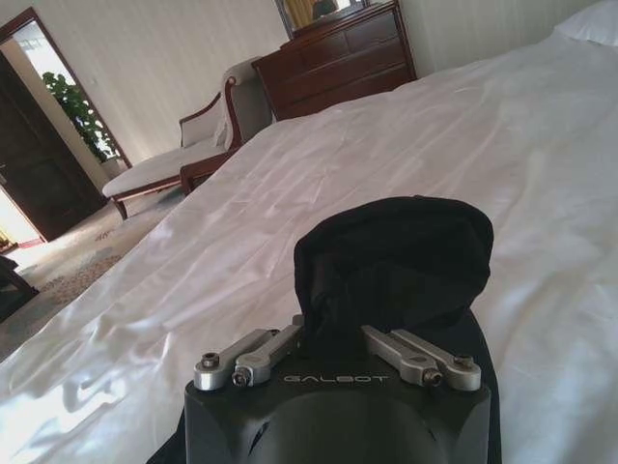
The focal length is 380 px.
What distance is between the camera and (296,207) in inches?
29.98

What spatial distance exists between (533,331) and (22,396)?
0.63 metres

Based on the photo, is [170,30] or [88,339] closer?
[88,339]

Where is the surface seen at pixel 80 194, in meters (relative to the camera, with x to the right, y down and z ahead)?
(-2.727, -0.490, 4.566)

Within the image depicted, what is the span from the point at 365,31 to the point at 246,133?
1174 mm

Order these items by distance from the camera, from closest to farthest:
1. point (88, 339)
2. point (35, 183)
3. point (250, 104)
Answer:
point (88, 339) < point (250, 104) < point (35, 183)

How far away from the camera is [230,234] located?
0.77 metres

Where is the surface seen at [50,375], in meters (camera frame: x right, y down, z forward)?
(-0.366, 0.202, 0.539)

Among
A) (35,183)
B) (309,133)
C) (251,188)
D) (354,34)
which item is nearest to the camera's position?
(251,188)

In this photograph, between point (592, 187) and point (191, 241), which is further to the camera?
point (191, 241)

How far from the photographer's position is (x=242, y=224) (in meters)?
0.80

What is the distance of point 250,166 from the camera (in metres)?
1.20

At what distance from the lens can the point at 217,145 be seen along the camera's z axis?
318.3 centimetres

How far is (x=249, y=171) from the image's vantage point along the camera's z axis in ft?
3.82

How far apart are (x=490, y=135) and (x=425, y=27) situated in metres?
2.72

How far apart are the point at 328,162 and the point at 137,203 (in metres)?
3.79

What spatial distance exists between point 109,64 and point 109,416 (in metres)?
4.20

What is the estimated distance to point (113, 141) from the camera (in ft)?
13.97

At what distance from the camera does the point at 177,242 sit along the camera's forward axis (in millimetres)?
857

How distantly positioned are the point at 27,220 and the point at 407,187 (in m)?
4.55

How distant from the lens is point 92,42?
366.9 cm

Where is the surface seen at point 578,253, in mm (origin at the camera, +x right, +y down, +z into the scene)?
(293, 20, 400)
